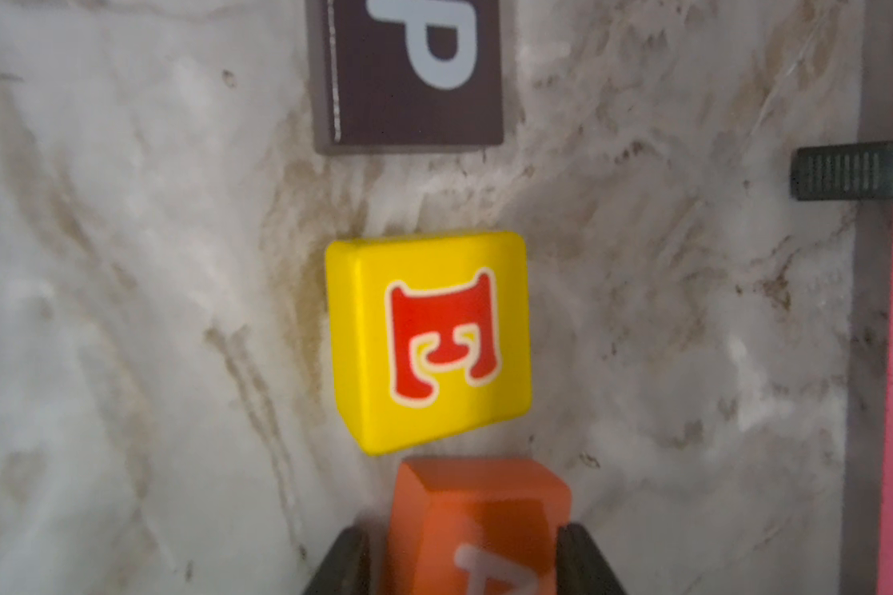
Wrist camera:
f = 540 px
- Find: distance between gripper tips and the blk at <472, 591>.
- Around 0.5 centimetres.
